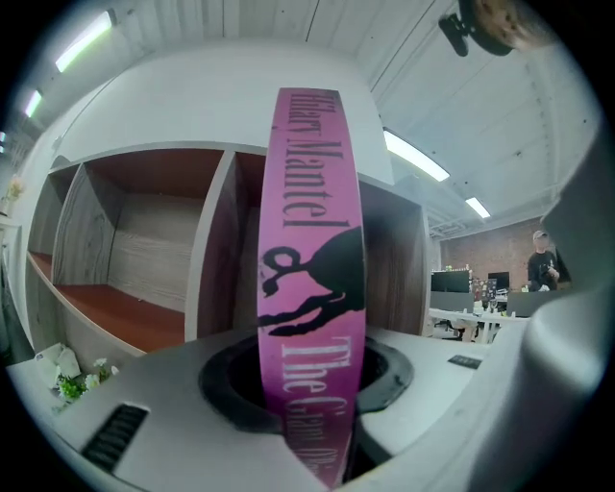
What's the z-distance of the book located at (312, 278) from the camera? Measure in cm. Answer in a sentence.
It's roughly 5.7 cm from the lens.

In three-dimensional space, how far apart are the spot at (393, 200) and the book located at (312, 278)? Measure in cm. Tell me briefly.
Just about 18.2 cm.

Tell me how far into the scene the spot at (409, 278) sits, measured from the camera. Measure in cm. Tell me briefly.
Roughly 18.4 cm.

